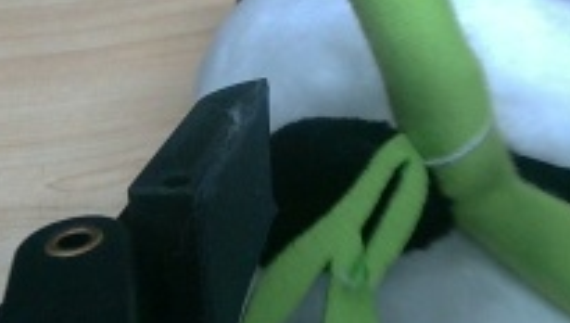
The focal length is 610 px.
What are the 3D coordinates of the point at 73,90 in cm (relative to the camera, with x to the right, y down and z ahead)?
(-8.5, -3.0, 26.1)

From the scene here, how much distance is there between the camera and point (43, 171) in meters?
0.243

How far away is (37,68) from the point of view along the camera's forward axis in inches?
10.55

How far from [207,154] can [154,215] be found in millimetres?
12

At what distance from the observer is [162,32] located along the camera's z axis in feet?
0.906

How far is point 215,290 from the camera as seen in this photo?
0.252 ft

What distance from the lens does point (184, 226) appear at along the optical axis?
7.2 cm

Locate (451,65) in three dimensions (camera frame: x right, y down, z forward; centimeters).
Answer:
(3.8, -2.2, 13.4)

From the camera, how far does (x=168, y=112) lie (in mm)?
254

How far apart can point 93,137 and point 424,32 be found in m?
0.158

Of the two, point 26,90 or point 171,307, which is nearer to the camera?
point 171,307

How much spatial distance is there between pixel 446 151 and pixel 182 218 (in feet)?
0.269

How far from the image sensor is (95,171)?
242mm

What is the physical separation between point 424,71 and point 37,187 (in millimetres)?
163

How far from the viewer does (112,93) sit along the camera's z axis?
0.260 m

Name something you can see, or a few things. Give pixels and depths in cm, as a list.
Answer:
- panda toy (454,193): 13.9 cm
